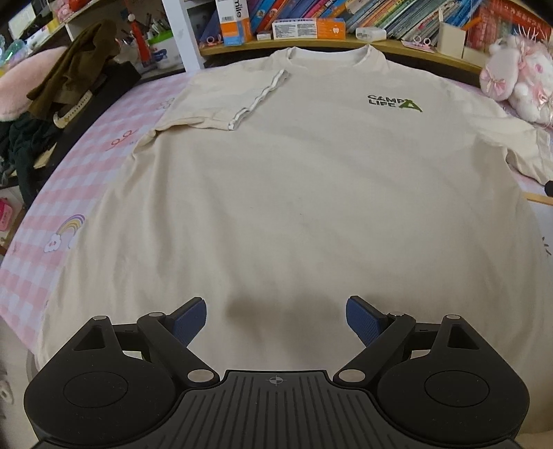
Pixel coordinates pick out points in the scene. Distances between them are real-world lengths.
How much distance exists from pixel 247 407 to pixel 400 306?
140mm

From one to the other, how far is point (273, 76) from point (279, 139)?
0.173 meters

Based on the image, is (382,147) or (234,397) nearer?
(234,397)

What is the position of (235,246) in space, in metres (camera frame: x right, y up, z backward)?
(-0.032, -0.008, -0.199)

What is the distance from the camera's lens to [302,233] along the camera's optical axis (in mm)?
197

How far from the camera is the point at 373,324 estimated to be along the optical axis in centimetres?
10.5

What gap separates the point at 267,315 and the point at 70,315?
0.193 metres

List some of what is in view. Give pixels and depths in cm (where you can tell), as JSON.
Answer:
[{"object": "pink checked cover", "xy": [45, 242]}, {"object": "cream T-shirt", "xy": [294, 180], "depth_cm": 23.0}]

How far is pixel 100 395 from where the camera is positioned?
43 millimetres

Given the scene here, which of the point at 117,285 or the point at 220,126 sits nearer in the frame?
the point at 117,285

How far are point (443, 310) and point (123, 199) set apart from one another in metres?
0.320

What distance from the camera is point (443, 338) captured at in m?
0.071

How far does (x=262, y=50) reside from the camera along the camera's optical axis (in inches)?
18.23

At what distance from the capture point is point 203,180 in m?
0.245

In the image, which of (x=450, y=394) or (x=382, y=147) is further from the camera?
(x=382, y=147)

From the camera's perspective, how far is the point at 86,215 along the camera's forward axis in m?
0.256

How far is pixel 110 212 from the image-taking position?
0.240 m

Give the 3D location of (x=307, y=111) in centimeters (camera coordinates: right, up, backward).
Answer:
(3.8, 15.6, -29.5)
